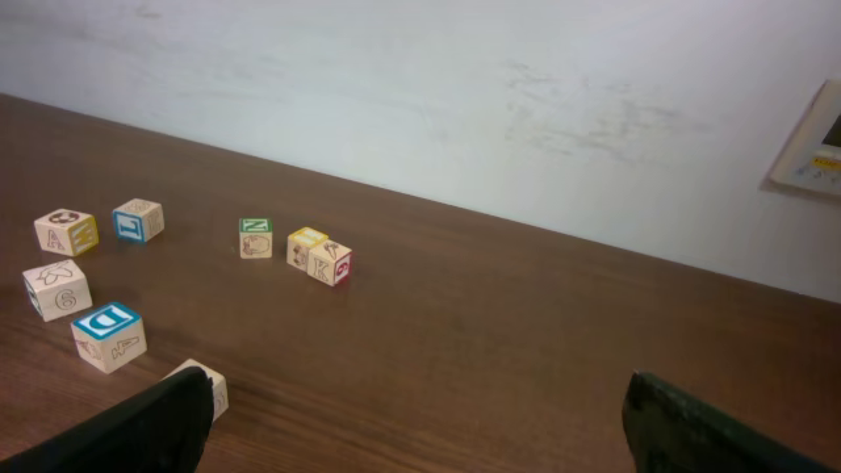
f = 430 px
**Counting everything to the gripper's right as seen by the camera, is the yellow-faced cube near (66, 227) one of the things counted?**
No.

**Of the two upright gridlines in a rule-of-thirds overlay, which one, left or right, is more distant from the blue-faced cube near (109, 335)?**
Right.

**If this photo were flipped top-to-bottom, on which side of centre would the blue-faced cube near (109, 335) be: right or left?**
Left.

